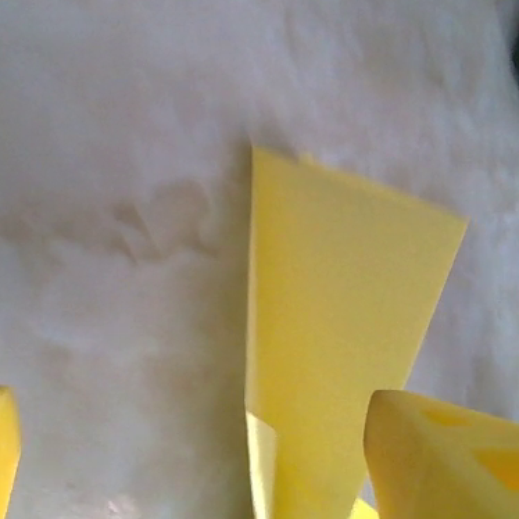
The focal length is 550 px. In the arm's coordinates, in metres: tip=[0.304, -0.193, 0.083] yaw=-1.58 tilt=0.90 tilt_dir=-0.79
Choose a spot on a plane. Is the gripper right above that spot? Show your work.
Plane: pixel (336, 337)
Spot straight below the gripper: (16, 370)
Offset right in the image ~ 0.085 m
Offset up in the image ~ 0.007 m
Image right, in the arm's axes = (cos(yaw), sin(yaw)) = (cos(-1.58), sin(-1.58)) = (-0.009, -1.000)
Image up, in the arm's axes = (-sin(yaw), cos(yaw)) = (1.000, -0.009)
Move = offset right * image right + offset up * image up = 0.085 * (-0.009, -1.000) + 0.007 * (1.000, -0.009) = (0.006, -0.085) m
New position = tip + move = (0.304, -0.193) + (0.006, -0.085) = (0.310, -0.278) m
Distance to move = sqrt(0.006**2 + (-0.085)**2) = 0.085 m
Lined up (within 0.02 m)? 0.085 >= 0.02, so no
